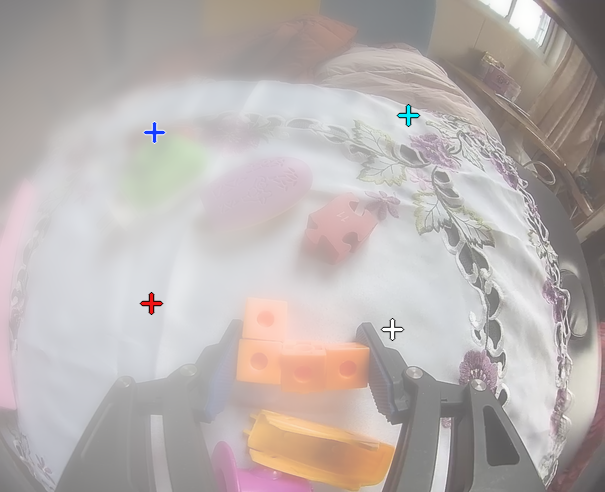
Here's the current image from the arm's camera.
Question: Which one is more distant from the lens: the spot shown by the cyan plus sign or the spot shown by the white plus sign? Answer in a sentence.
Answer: It's the spot shown by the cyan plus sign.

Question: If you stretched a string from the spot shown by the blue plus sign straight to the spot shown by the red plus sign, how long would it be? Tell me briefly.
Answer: 146 mm

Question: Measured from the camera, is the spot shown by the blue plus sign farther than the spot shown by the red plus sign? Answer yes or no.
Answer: yes

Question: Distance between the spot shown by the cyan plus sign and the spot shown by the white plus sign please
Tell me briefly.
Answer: Straight line: 261 mm.

